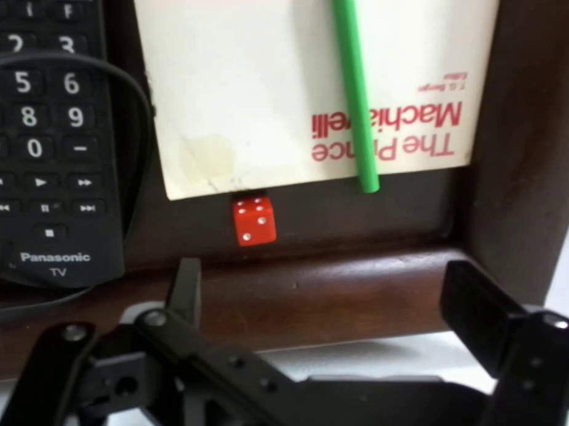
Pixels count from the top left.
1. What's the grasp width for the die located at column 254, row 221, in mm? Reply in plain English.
The estimated width of the die located at column 254, row 221 is 17mm.
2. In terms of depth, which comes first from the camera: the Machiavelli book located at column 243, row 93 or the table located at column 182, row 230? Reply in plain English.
Between the Machiavelli book located at column 243, row 93 and the table located at column 182, row 230, the one that comes first in depth is the Machiavelli book.
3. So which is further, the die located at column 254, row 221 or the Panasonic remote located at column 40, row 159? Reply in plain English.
Between the die located at column 254, row 221 and the Panasonic remote located at column 40, row 159, the greater distance from the camera belongs to the die.
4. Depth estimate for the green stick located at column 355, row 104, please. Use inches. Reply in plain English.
From the lens, the green stick located at column 355, row 104 is about 6.6in away.
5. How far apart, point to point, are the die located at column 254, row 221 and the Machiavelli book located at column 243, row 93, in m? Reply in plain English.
The die located at column 254, row 221 and the Machiavelli book located at column 243, row 93 sit about 0.052m from each other.
